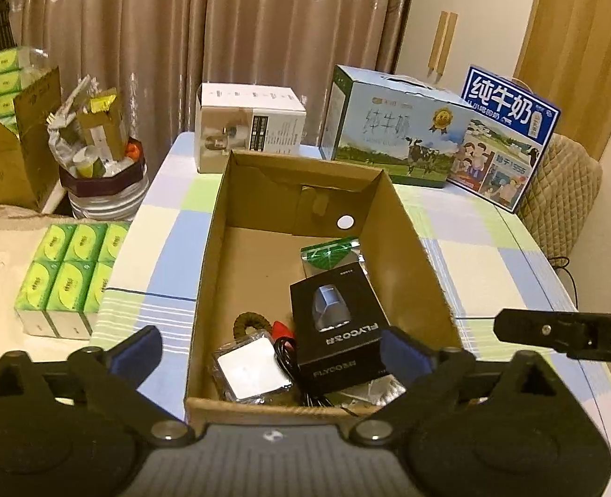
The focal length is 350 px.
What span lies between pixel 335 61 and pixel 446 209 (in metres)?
1.006

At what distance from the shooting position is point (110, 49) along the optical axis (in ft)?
3.901

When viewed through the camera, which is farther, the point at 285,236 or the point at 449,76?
the point at 449,76

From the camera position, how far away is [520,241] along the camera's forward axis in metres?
0.649

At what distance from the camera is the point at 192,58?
1247 mm

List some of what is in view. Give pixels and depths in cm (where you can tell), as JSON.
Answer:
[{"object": "white appliance box", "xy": [249, 128], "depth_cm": 56.2}, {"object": "black cable", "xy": [288, 360]}, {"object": "black FLYCO shaver box", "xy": [338, 327], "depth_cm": 28.3}, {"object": "open cardboard box", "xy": [211, 248]}, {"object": "silver packet", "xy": [251, 369], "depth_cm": 30.3}]

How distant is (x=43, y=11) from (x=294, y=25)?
1189mm

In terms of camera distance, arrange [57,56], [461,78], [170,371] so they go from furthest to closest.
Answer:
[57,56] > [461,78] > [170,371]

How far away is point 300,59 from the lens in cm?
136.2

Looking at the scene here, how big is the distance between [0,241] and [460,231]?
1.144m

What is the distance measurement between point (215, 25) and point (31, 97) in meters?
0.785

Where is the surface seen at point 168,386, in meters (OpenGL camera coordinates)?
(-0.134, -0.138, -0.310)

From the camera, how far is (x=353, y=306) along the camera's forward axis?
302mm

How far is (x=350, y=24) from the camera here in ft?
4.117

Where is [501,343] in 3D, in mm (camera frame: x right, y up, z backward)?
(287, -136, -436)

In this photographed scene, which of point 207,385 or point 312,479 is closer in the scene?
point 312,479

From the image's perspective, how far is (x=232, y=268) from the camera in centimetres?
44.7

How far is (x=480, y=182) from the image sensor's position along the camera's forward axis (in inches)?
28.90
